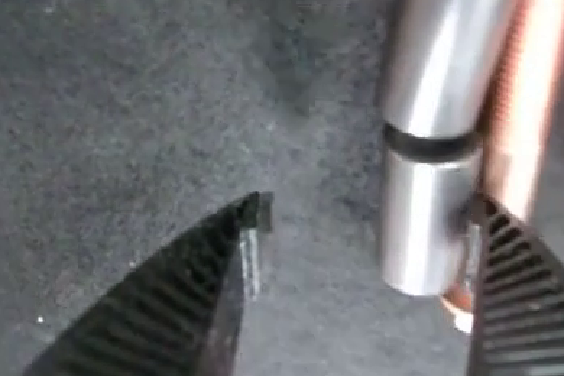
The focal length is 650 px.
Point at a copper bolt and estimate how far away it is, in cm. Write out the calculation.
Position in the image: (527, 86)
Edge pixels: (493, 90), (554, 104)
Size in the image = √((554 - 493)² + (104 - 90)²) = 63 px
Real size ≈ 1.1 cm
Distance = focal length × real size / size in the image = 650 × 1.1 / 63 = 11.3 cm
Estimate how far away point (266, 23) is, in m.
0.124
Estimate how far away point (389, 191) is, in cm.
13.1
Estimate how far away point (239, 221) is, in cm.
11.8
